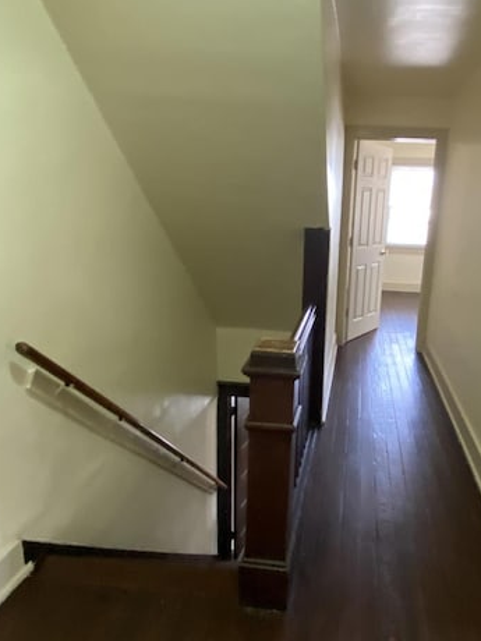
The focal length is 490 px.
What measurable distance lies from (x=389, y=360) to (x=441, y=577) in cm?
262

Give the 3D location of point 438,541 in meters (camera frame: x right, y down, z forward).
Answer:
(0.88, 0.98, 2.03)

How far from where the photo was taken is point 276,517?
1.68 m

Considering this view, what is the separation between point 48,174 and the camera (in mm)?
1931

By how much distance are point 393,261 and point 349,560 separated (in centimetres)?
617

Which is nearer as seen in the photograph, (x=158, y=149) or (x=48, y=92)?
(x=48, y=92)

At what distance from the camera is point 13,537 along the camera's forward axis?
1850 mm

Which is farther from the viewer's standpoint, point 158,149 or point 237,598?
point 158,149

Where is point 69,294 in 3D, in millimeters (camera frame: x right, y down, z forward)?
(-676, -105, 2131)

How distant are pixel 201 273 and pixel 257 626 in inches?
90.5

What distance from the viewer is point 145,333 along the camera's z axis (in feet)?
9.70

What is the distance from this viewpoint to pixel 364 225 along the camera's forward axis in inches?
180

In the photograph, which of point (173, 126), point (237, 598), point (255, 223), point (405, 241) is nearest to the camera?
point (237, 598)

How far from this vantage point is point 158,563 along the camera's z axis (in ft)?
6.53

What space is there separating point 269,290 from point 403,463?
5.03 feet

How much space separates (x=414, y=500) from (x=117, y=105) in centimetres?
229

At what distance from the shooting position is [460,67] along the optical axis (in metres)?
3.01

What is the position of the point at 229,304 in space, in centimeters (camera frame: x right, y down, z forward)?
(-5, -13, 388)

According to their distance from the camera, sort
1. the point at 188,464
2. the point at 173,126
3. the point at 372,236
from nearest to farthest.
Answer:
1. the point at 173,126
2. the point at 188,464
3. the point at 372,236

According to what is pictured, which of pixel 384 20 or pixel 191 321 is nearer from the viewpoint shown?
pixel 384 20

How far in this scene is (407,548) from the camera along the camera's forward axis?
2.00 metres

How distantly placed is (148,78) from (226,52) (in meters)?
0.36

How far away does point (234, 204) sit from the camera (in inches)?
105
